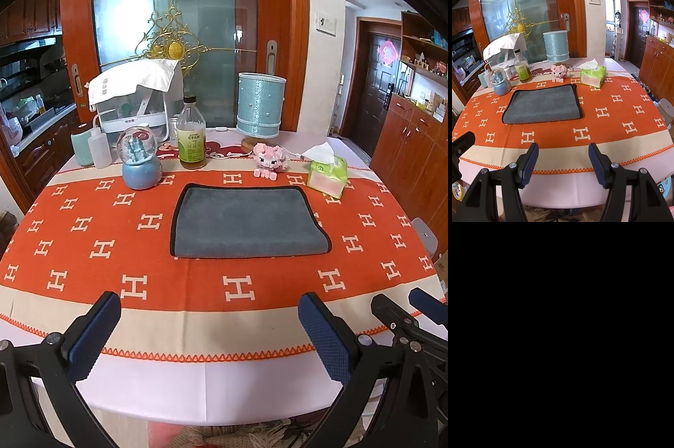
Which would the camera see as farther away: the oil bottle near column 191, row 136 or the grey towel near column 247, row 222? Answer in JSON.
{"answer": "oil bottle"}
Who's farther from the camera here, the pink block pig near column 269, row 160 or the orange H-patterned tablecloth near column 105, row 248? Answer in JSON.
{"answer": "pink block pig"}
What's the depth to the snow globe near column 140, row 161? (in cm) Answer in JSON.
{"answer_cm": 44.7}
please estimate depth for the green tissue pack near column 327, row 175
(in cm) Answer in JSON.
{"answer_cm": 47.9}
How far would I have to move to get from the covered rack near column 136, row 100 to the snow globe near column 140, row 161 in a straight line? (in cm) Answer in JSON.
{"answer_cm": 30.4}
